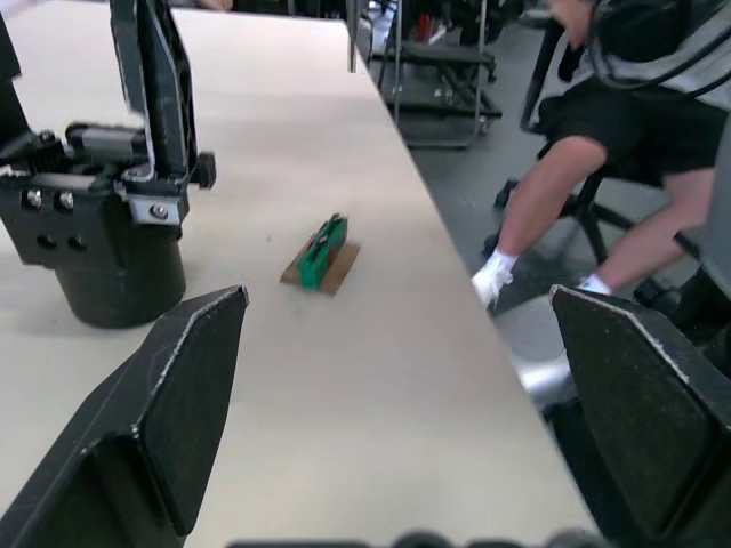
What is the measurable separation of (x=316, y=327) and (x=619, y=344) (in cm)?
13.9

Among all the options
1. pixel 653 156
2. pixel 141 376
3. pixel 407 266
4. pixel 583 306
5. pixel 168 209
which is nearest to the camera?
pixel 141 376

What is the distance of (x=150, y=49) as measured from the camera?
0.135 meters

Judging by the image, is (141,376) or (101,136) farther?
(101,136)

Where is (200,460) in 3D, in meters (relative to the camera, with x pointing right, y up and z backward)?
(-0.027, -0.031, -0.074)

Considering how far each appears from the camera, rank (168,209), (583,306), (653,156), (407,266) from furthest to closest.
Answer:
(653,156) → (407,266) → (168,209) → (583,306)

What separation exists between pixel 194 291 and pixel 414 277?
106 mm

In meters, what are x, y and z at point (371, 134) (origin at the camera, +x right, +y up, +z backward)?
(0.006, 0.112, -0.363)

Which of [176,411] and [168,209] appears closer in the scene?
[176,411]

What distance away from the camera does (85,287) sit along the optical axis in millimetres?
169

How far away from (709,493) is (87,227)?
0.548 feet

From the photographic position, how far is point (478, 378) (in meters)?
0.185

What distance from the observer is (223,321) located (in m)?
0.087

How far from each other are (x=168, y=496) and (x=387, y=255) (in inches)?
7.41

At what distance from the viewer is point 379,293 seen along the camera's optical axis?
219mm

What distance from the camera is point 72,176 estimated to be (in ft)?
0.483

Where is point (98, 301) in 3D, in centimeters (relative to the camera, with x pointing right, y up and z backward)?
(-10.3, -1.1, -17.3)

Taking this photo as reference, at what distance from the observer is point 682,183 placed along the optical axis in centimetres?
90.6

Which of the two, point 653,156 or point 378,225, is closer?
point 378,225

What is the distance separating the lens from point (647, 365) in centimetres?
7.0

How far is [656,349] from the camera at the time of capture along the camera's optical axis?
0.068 meters

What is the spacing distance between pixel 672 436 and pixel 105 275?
6.79 inches
